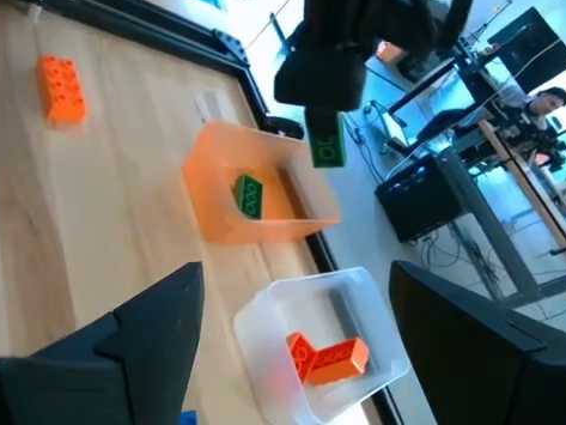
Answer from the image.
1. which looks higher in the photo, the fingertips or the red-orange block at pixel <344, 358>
The fingertips.
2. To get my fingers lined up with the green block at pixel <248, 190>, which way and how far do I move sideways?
3.2 cm to the left.
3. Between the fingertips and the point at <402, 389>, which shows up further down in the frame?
The point at <402, 389>.
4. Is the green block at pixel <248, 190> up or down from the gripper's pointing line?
Down.
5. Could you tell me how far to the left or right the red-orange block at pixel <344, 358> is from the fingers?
6.9 cm to the right.
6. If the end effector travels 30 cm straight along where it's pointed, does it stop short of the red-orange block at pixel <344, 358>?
No.
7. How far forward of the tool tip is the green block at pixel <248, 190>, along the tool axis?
36.0 cm.
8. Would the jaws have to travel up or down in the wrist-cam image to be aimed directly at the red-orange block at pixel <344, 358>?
Down.
